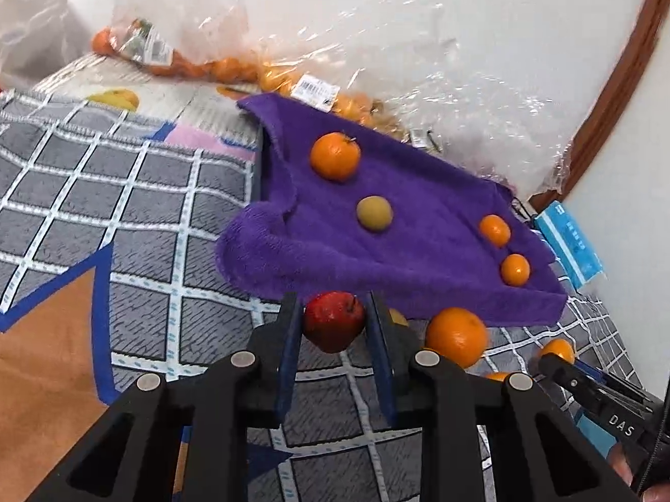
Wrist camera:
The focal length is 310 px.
(1) Judging by the image, how wide do you think the red apple located at (333, 319) is?
(1) 2.2 cm
(2) 3.8 cm
(3) 6.4 cm
(4) 10.9 cm
Solution: (1)
(2) What depth does the camera see the purple towel located at (419, 233) at?
(1) 27.4 cm
(2) 6.6 cm
(3) 55.6 cm
(4) 13.5 cm
Solution: (1)
(3) distance the red apple located at (333, 319) and the purple towel located at (419, 233)
(1) 29.4 cm
(2) 18.7 cm
Solution: (2)
(4) camera to the red apple located at (333, 319) distance pls
(1) 10.5 cm
(2) 21.2 cm
(3) 5.2 cm
(4) 42.9 cm
Solution: (1)
